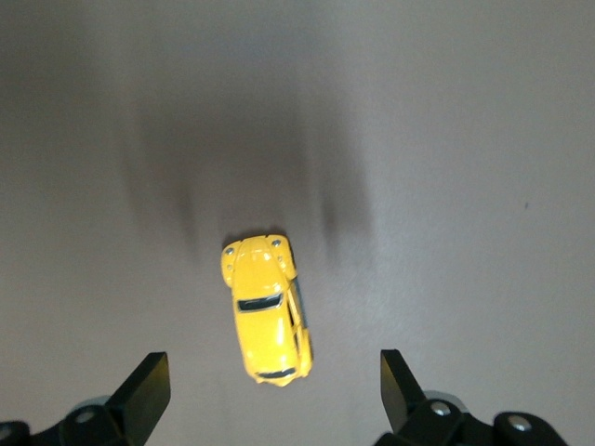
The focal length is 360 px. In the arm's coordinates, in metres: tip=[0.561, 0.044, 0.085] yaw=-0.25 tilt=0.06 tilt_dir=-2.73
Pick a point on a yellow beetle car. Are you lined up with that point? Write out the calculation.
Yellow beetle car: pixel (265, 310)
Going straight down, the gripper lands at: (284, 312)
Error right in the picture ≈ -0.012 m
Error up in the picture ≈ 0.001 m
Picture right, in the arm's axes = (cos(yaw), sin(yaw)) = (cos(-0.25), sin(-0.25)) = (0.969, -0.247)
Picture up, in the arm's axes = (-sin(yaw), cos(yaw)) = (0.247, 0.969)
Move = error right · picture right + error up · picture up = -0.012 · (0.969, -0.247) + 0.001 · (0.247, 0.969) = (-0.011, 0.004) m
New position = tip + move = (0.561, 0.044) + (-0.011, 0.004) = (0.550, 0.048) m
Length of the move = √((-0.011)² + 0.004²) = 0.012 m
Lined up (within 0.02 m)? 0.012 < 0.02, so yes
